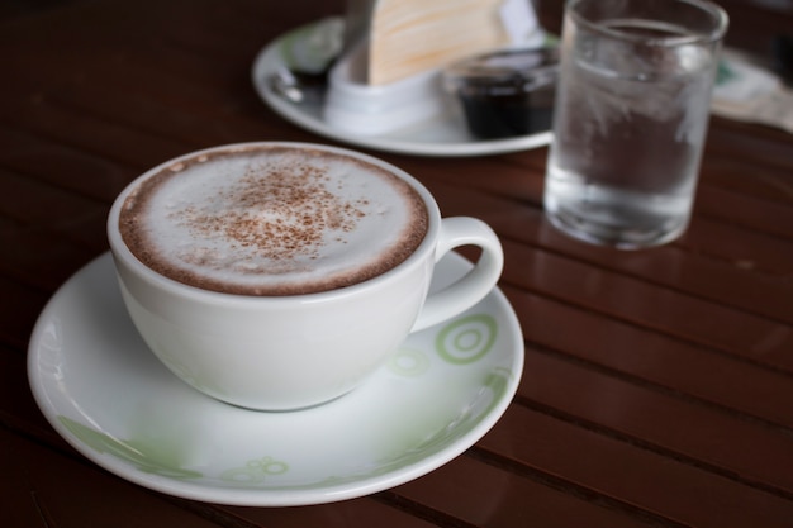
Q: Say the depth of the small black dish @ (506, 91).
1. 110 cm
2. 64 cm
3. 188 cm
A: 2
Q: Say the depth of the white coffee cup @ (298, 326).
1. 42 cm
2. 84 cm
3. 60 cm
A: 1
Q: Say the depth of the point at (530, 143).
1. 30 cm
2. 44 cm
3. 64 cm
4. 94 cm
A: 3
Q: Say the depth of the white saucer @ (267, 443).
1. 44 cm
2. 80 cm
3. 145 cm
A: 1
Q: Say the depth of the point at (748, 322).
1. 120 cm
2. 80 cm
3. 53 cm
4. 181 cm
A: 3
Q: Say the depth of the point at (507, 33).
1. 69 cm
2. 121 cm
A: 1
